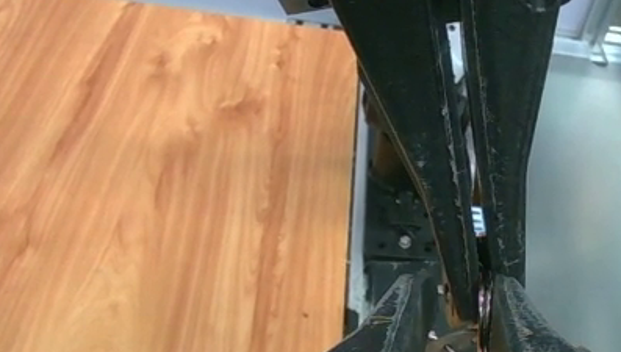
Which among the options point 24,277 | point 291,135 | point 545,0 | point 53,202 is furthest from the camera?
point 291,135

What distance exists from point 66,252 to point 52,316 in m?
0.06

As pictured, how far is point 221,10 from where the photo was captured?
2.948 feet

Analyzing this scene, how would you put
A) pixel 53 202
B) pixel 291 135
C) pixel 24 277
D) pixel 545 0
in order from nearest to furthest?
pixel 545 0 → pixel 24 277 → pixel 53 202 → pixel 291 135

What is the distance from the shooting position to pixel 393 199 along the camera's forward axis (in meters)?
0.63

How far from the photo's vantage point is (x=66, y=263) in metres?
0.57

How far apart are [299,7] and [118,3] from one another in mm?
684

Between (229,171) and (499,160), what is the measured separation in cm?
52.6

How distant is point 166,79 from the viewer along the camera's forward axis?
731 mm

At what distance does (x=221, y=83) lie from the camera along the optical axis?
2.405 ft

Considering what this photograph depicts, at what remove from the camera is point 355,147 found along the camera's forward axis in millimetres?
681

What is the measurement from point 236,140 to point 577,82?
41.3 cm

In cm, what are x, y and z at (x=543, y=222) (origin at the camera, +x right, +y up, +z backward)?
(22.2, -4.5, -62.1)

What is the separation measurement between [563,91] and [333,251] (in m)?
0.37

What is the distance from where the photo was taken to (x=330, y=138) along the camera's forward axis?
2.257 feet

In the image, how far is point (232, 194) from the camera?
629mm

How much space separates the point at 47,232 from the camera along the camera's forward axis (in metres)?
0.59

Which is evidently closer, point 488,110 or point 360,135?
point 488,110

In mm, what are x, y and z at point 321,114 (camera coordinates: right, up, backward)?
(14, 62, -710)

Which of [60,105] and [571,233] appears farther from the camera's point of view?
[60,105]

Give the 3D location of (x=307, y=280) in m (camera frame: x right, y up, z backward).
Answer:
(-0.001, -0.086, -0.565)

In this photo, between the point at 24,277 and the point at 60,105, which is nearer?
the point at 24,277

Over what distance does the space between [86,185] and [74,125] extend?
3.00 inches
